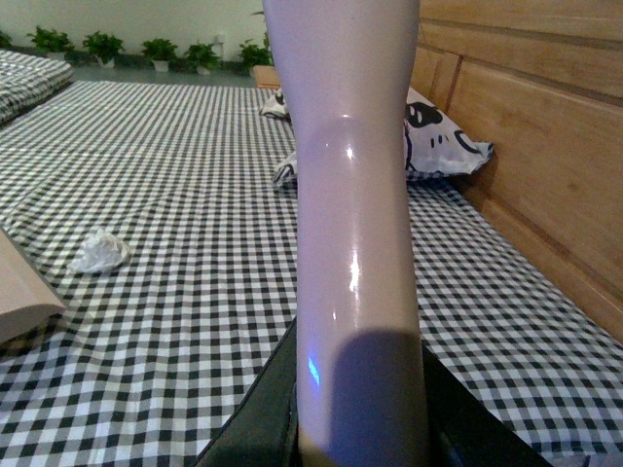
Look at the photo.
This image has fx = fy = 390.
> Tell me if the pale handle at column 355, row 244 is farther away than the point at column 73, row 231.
no
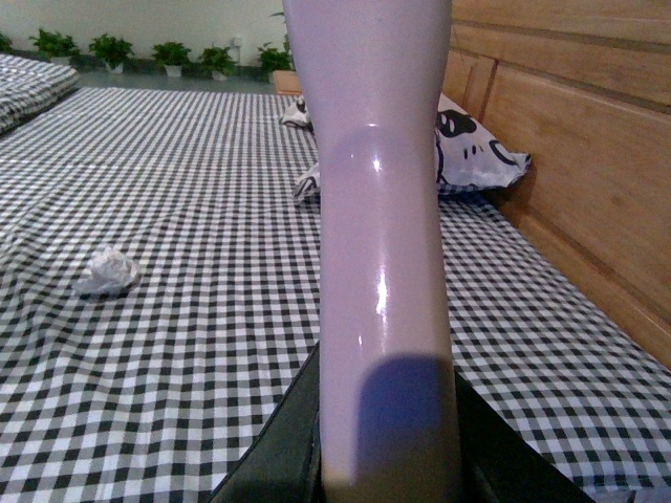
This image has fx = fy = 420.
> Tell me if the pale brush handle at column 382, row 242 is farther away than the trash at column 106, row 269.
no
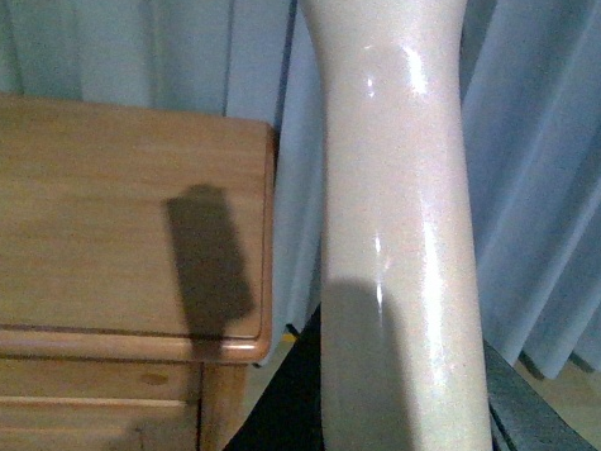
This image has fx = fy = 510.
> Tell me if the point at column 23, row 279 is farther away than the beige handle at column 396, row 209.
yes
